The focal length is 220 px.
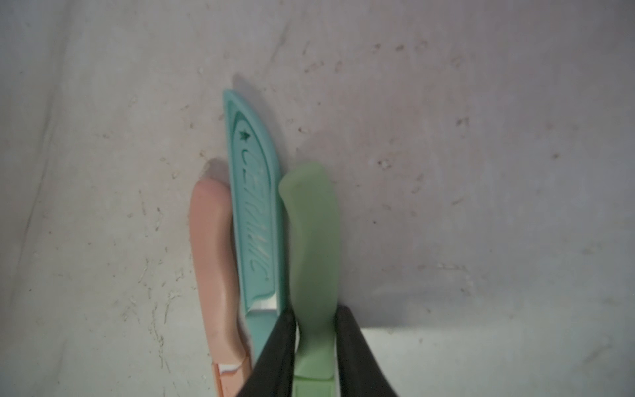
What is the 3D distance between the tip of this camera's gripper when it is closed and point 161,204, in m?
0.086

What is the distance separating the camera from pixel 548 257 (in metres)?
0.073

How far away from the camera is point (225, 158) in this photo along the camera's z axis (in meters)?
0.090

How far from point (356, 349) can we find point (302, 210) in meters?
0.045

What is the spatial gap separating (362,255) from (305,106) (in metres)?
0.056

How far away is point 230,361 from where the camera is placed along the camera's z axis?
0.114 meters

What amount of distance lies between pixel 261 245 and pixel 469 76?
0.088 metres

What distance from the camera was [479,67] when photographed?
0.064 meters

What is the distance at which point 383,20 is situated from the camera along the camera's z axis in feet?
0.218

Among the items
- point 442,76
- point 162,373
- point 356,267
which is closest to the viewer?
point 442,76

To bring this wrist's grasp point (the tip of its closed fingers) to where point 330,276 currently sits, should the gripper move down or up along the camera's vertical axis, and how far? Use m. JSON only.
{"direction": "up", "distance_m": 0.022}

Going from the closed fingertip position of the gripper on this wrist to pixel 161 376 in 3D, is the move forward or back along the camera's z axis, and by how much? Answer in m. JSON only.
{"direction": "forward", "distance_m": 0.044}

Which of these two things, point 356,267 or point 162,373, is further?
point 162,373

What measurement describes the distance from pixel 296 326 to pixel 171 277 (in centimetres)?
7.1

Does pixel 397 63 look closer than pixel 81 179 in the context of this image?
Yes

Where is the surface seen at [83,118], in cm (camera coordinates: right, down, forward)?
(-10.5, -3.2, 10.2)

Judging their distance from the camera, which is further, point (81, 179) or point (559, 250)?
point (81, 179)

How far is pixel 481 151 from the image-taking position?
0.070 m

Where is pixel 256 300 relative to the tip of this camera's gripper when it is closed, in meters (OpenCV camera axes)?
(-0.026, -0.007, 0.002)

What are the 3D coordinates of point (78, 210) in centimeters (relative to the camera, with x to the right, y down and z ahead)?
(-12.5, 0.9, 11.8)

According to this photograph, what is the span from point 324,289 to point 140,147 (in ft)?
0.320

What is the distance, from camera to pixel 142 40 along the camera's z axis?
8.5cm

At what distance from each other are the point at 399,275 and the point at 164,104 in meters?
0.113

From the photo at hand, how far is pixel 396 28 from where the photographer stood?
2.61 inches

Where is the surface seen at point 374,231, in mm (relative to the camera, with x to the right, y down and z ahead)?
(23, 13, 84)

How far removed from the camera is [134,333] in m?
0.134

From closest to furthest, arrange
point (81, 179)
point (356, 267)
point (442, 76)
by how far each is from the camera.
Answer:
point (442, 76) < point (356, 267) < point (81, 179)
